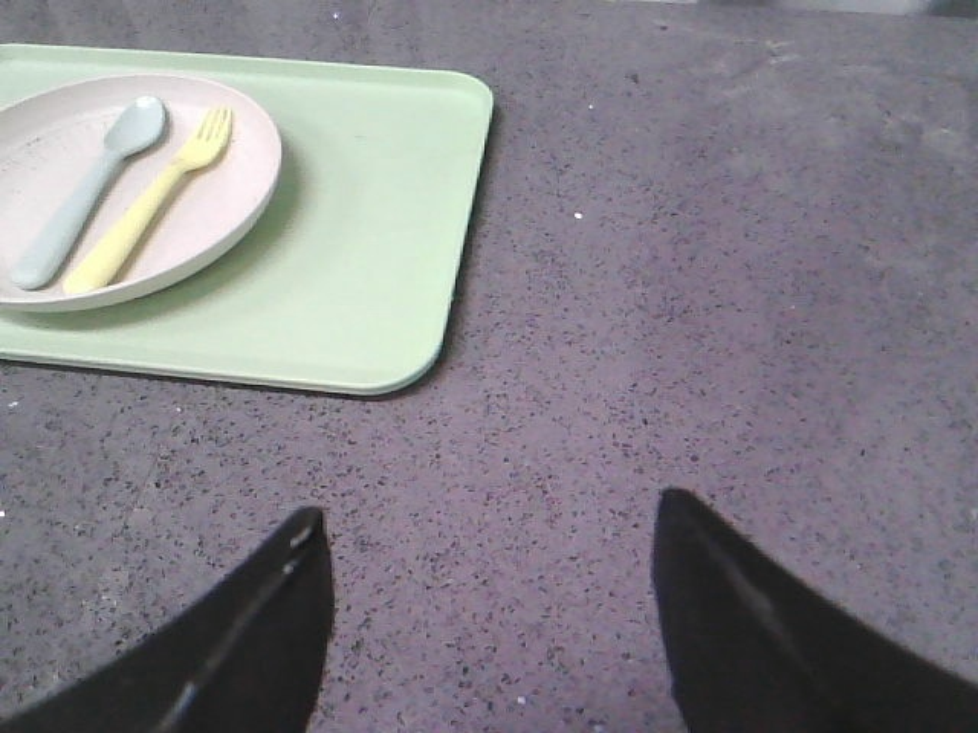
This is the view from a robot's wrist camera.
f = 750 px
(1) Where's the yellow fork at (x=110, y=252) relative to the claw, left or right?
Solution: Left
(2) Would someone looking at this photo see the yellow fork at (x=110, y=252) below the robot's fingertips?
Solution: No
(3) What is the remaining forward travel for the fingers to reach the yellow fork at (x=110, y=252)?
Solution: 0.301 m
